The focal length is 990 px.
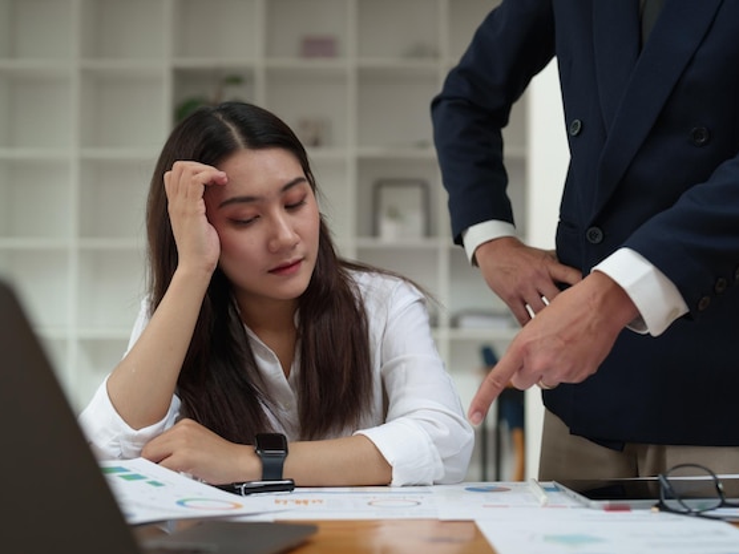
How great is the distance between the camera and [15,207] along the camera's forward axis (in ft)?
18.6

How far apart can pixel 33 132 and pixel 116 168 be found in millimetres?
506

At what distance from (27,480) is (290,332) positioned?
1.20 metres

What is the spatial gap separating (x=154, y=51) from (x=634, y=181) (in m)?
4.83

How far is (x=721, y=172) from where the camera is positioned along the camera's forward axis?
1058 mm

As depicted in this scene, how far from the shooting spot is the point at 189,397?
1598 mm

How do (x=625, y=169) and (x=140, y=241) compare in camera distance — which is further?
(x=140, y=241)

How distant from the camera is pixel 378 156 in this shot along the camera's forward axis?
535 centimetres

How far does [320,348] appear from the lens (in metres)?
1.67

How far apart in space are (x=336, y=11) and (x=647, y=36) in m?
4.57

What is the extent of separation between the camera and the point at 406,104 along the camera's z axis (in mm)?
5614

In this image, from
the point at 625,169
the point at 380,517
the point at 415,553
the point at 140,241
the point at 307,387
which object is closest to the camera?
the point at 415,553

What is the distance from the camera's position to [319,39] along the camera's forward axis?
5.58 m

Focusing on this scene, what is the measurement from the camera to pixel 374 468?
131 centimetres

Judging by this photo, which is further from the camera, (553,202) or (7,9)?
(7,9)

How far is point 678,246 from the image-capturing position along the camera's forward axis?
1008mm

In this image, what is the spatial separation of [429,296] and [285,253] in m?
0.33

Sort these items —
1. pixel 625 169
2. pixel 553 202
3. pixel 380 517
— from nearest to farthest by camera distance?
pixel 380 517 → pixel 625 169 → pixel 553 202

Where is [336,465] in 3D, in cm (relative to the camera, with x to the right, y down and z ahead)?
(-4, 25, 129)

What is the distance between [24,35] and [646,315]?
5396 mm

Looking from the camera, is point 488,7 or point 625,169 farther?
point 488,7

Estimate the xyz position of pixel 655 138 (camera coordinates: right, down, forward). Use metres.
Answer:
(0.37, -0.18, 1.26)

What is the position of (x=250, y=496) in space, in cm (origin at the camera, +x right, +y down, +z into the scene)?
(-13, 24, 108)
